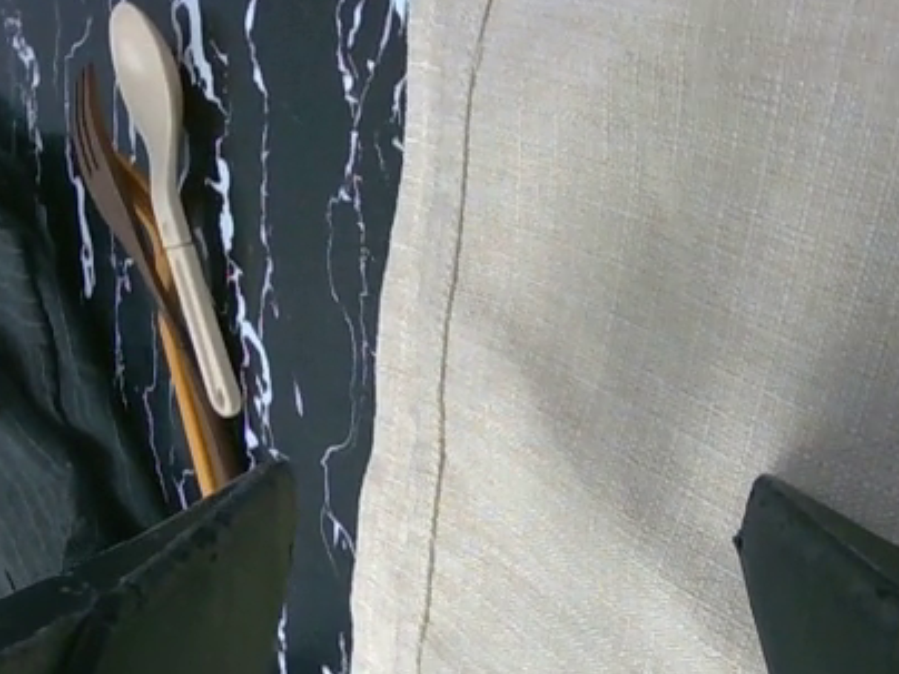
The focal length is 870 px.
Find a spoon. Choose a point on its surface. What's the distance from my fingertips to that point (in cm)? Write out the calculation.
Where the fingertips would meet: pixel (508, 490), depth ≈ 14.9 cm
Spoon: pixel (145, 72), depth ≈ 27.2 cm
Ahead = object depth - fingertip depth = 27.2 - 14.9 = 12.3 cm
Right of the fingertips ≈ -11.5 cm
Down from the fingertips ≈ -11.5 cm
Total distance = √(ahead² + right² + down²) = √(12.3² + (-11.5)² + (-11.5)²) = 20.4 cm
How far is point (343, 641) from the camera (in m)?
0.279
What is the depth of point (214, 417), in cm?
30.0
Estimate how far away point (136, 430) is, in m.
0.371
